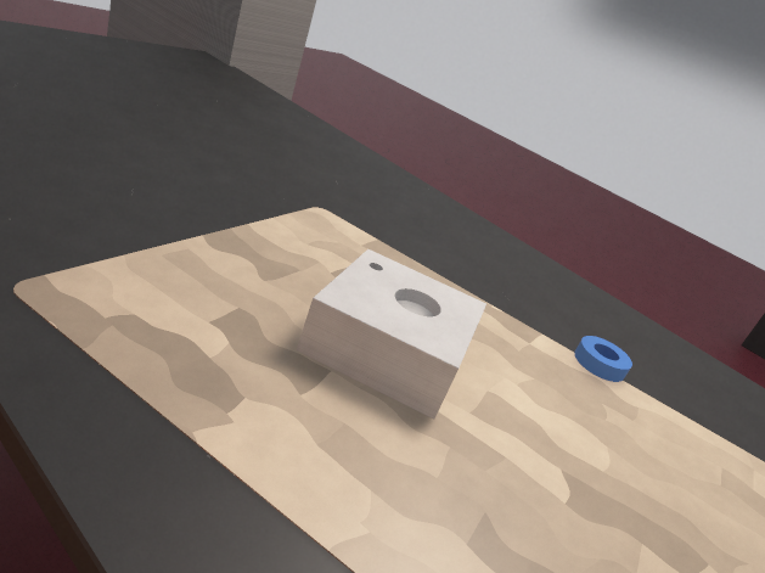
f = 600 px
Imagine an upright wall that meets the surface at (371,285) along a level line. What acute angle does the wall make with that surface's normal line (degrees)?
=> 0
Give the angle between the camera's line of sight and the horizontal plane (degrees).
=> 27
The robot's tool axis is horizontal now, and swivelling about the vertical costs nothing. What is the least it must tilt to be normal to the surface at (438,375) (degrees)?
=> 0
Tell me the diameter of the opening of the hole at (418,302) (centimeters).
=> 5
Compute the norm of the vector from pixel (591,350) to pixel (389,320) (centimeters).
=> 30
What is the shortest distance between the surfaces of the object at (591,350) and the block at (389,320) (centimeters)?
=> 15
